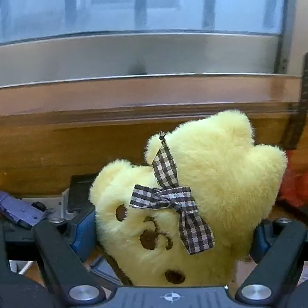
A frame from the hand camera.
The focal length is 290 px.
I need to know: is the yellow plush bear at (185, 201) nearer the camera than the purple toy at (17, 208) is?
yes
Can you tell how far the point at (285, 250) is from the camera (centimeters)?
Close to 7.9 centimeters.
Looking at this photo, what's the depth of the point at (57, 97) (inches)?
Around 12.1 inches.
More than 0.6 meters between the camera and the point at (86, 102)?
no
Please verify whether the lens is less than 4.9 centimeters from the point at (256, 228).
no
